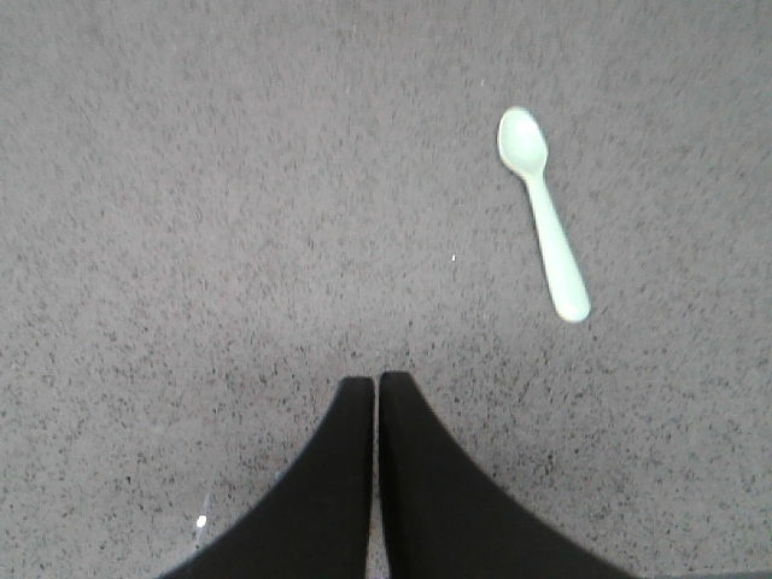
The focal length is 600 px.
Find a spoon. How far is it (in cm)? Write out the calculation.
Position in the image: (521, 139)
Edges: (509, 109), (580, 321)
Span in the image = sqrt((580 - 509)**2 + (321 - 109)**2) = 224 px
Physical span ~ 15.6 cm
Depth = focal length * physical span / span in the image = 600 * 15.6 / 224 = 41.8 cm
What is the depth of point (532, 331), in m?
0.374
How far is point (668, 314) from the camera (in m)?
0.378
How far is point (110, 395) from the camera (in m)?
0.360
